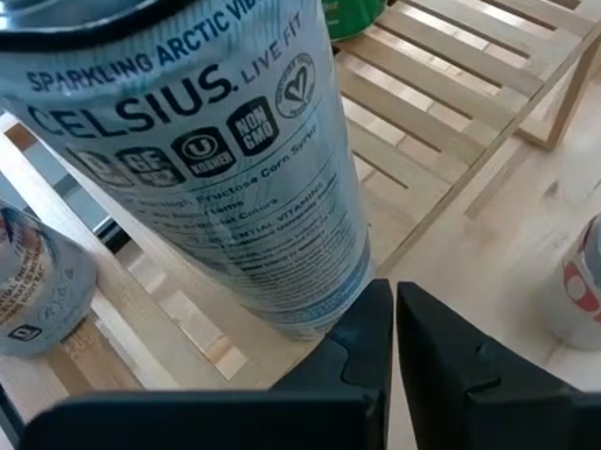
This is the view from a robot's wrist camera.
**Find the distance between the point at (568, 236) and the camera. Answer in m.**
0.342

**Depth to the point at (598, 40), please. Answer in m.**
0.270

**How far back from the lens is the point at (284, 78) (m)?**
0.069

